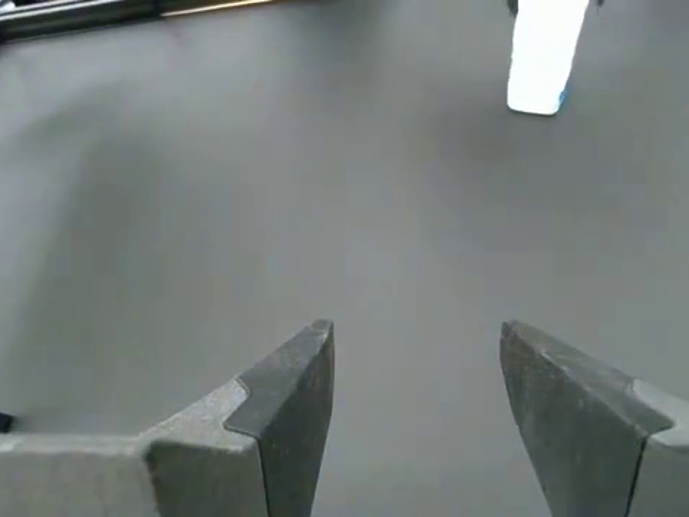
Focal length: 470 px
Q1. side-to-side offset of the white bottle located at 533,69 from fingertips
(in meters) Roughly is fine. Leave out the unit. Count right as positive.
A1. 0.09

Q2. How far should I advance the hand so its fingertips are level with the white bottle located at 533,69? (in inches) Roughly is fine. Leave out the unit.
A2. 9

